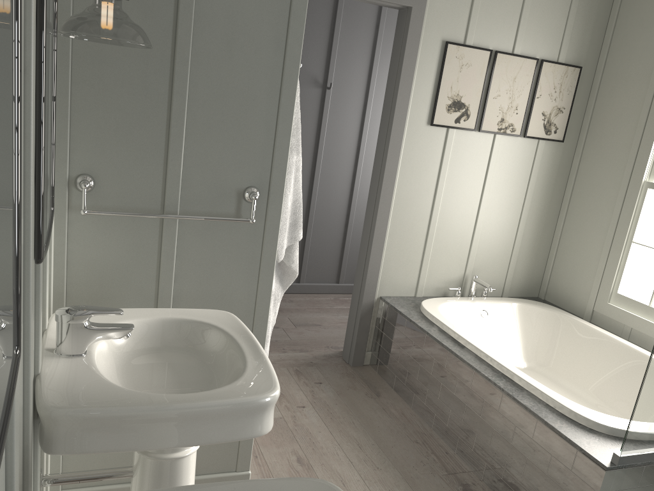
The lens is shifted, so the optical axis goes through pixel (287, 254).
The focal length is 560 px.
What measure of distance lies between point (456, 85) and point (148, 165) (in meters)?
2.11

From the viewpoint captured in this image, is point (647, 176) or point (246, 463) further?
point (647, 176)

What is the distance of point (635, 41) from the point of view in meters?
3.29

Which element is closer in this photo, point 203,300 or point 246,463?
point 203,300

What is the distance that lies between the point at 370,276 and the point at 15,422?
9.09 feet

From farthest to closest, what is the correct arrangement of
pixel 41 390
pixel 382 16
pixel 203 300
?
pixel 382 16 → pixel 203 300 → pixel 41 390

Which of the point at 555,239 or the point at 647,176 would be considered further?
the point at 555,239

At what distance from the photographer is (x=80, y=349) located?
4.46ft

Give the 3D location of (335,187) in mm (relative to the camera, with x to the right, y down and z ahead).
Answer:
(395, -546, 4623)

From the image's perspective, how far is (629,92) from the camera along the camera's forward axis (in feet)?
10.9

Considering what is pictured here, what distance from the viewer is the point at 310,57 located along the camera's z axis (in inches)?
167

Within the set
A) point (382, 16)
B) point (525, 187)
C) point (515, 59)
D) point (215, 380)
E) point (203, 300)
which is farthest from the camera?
point (382, 16)

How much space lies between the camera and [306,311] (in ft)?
14.4

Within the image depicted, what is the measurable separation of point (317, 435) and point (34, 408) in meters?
1.74

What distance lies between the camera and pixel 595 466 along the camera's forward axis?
6.62ft

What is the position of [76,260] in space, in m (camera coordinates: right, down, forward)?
(-0.69, 0.02, 1.83)

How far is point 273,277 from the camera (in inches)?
81.6

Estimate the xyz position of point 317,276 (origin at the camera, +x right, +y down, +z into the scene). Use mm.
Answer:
(258, 189, 4809)

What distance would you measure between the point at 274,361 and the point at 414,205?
128 cm

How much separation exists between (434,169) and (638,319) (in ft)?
4.69

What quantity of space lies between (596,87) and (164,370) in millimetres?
3312

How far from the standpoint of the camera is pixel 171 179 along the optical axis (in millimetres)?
1846

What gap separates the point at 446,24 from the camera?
10.2 ft
